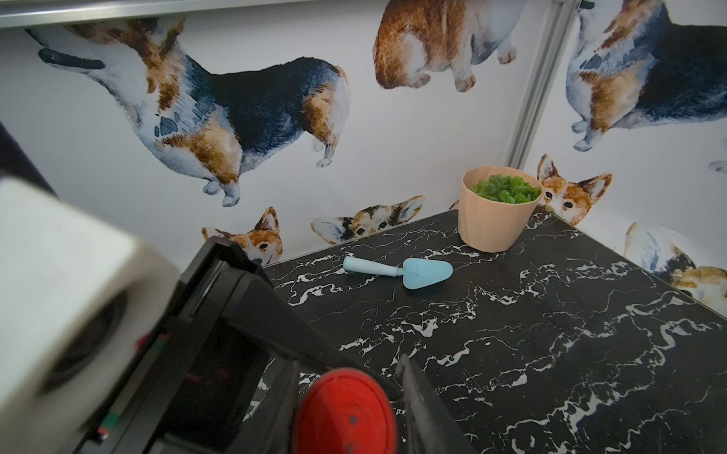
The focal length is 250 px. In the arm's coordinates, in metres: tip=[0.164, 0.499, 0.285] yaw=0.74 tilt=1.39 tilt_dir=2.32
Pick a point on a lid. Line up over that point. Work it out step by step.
Lid: at (344, 413)
Spot straight below the gripper: (354, 375)
Offset right in the image ≈ -0.003 m
Offset up in the image ≈ -0.015 m
Image right, in the arm's axes = (cos(yaw), sin(yaw)) = (cos(0.74), sin(0.74)) = (0.738, 0.674)
Image up, in the arm's axes = (-sin(yaw), cos(yaw)) = (-0.674, 0.738)
Move = offset right × image right + offset up × image up = -0.003 × (0.738, 0.674) + (-0.015) × (-0.674, 0.738) = (0.008, -0.013) m
Target = tip + move = (0.164, 0.499) + (0.008, -0.013) = (0.172, 0.486) m
Length of the move = √(0.008² + (-0.013)²) = 0.015 m
Lined up before the move (within 0.02 m)? 0.015 < 0.02, so yes
